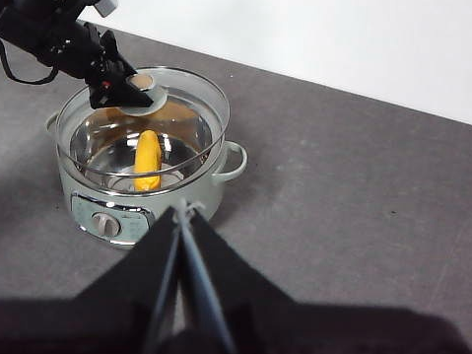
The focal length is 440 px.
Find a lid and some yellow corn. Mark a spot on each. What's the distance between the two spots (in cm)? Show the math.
Lid: at (97, 141), depth ≈ 69.8 cm
Yellow corn: at (148, 149), depth ≈ 65.9 cm
Difference in the image plane ≈ 8.5 cm
Depth difference = 69.8 - 65.9 = 3.9 cm
Distance = sqrt(difference in the image plane^2 + depth difference^2) = sqrt(8.5^2 + 3.9^2) = 9.4 cm
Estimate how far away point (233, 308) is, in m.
0.074
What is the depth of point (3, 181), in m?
0.737
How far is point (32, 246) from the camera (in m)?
0.648
